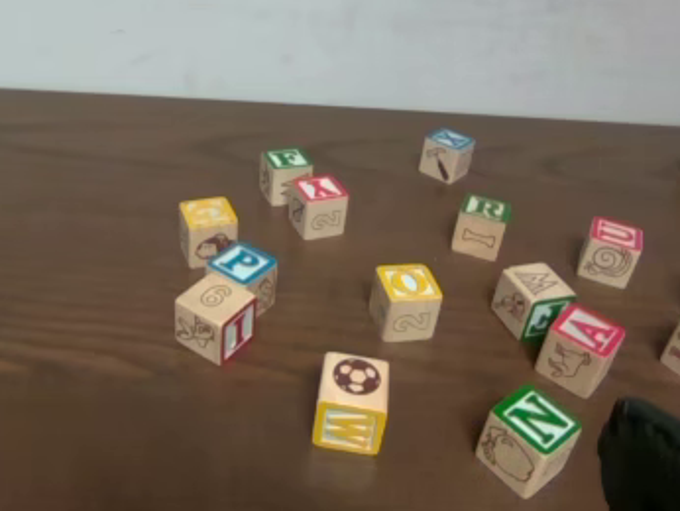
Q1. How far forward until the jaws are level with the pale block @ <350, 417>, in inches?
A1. About 5.4 inches

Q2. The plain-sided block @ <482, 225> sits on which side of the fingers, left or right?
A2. Right

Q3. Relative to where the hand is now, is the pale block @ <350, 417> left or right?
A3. Right

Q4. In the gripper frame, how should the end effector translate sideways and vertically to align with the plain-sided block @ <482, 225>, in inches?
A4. 4.9 inches right, 4.6 inches down

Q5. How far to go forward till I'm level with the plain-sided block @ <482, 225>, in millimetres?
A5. About 294 millimetres

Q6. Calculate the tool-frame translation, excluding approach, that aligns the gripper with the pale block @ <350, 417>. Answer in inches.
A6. 1.1 inches right, 5.1 inches down

